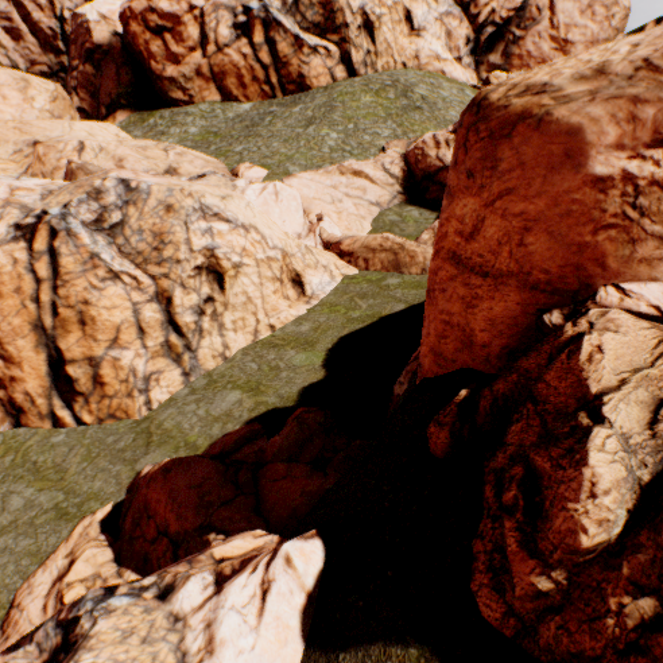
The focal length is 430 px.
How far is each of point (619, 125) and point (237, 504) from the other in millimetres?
9921

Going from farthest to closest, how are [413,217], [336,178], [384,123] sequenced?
[384,123] > [336,178] > [413,217]

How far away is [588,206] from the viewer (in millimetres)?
4707

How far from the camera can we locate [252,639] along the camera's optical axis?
16.6 ft

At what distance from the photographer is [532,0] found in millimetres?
62160

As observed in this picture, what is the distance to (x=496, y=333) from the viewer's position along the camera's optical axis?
5.80 meters

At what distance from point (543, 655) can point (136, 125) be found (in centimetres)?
5864

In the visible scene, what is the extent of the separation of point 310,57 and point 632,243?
179 ft

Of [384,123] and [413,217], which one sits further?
[384,123]

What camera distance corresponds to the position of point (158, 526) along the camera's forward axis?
35.4 feet

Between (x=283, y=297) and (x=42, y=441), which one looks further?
(x=283, y=297)

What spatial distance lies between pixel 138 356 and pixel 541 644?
15.4 m

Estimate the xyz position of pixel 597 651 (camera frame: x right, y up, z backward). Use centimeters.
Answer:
(218, -263, -342)

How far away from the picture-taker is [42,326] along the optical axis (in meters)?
16.0

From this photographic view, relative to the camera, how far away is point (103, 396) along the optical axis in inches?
627

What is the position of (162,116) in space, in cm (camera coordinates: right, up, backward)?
(-1930, 2452, -5043)

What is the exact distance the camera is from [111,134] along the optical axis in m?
37.8

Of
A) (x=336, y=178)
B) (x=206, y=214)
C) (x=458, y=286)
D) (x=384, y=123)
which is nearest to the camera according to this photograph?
(x=458, y=286)

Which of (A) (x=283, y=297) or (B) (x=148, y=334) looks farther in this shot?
(A) (x=283, y=297)

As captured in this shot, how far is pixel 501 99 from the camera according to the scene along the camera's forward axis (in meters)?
5.38

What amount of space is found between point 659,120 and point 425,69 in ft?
209

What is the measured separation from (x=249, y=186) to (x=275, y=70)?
33457 millimetres

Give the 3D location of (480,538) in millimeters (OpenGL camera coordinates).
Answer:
(1639, -2278, -4647)
